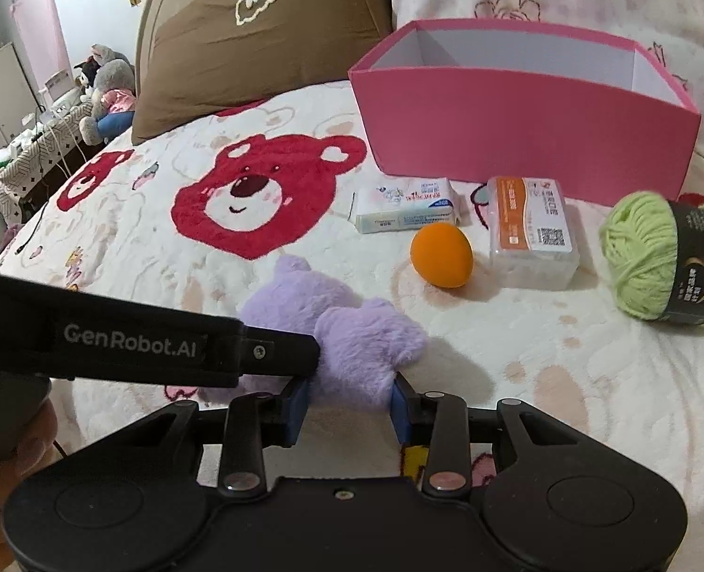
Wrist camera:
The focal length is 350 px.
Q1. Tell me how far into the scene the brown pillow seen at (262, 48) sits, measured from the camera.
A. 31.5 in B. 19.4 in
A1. B.

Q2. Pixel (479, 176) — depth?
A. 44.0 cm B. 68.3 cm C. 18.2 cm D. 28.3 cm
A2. D.

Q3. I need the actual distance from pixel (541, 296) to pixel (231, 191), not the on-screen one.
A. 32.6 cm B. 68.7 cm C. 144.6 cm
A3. A.

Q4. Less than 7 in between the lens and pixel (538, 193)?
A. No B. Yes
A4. A.

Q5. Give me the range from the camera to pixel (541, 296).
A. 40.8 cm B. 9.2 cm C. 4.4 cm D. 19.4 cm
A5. D.

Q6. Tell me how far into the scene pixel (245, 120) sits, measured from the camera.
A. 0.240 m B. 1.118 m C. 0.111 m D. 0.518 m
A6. D.

